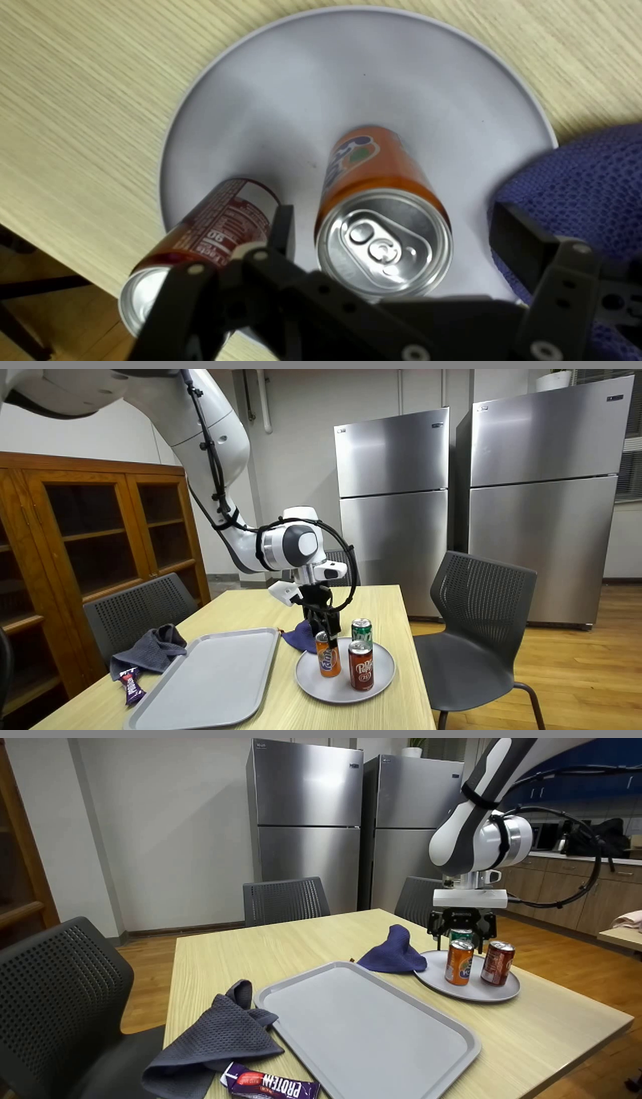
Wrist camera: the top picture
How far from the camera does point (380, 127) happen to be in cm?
22.9

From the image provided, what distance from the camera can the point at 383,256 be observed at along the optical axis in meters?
0.15

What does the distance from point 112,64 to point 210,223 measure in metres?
0.13

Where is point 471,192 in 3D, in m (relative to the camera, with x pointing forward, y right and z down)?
(0.244, 0.098, 0.011)

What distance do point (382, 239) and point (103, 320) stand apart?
152.6cm

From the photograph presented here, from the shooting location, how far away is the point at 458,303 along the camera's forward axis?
0.09m

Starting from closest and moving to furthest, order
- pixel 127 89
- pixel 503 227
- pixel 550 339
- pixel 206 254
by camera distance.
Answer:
pixel 550 339, pixel 503 227, pixel 206 254, pixel 127 89

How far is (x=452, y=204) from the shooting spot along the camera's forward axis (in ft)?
0.82

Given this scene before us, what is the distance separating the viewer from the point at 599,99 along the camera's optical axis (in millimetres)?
219

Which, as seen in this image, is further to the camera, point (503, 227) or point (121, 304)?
point (121, 304)

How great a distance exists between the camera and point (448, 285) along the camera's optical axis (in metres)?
0.27

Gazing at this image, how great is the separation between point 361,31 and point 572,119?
0.14 meters

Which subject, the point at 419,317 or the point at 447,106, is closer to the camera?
the point at 419,317

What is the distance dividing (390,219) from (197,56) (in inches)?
6.52

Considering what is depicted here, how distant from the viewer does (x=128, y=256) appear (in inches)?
11.53

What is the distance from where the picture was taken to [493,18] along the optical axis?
20.8 cm

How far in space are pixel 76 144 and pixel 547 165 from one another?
12.26 inches

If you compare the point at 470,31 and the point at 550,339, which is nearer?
the point at 550,339

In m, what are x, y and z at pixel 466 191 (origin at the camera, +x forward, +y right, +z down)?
(0.244, 0.095, 0.010)

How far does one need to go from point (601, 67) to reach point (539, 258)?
0.509 feet

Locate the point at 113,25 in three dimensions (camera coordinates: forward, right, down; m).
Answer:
(0.227, -0.131, -0.093)

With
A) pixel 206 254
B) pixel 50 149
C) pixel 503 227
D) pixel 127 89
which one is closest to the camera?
pixel 503 227

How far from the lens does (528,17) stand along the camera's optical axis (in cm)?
20.6
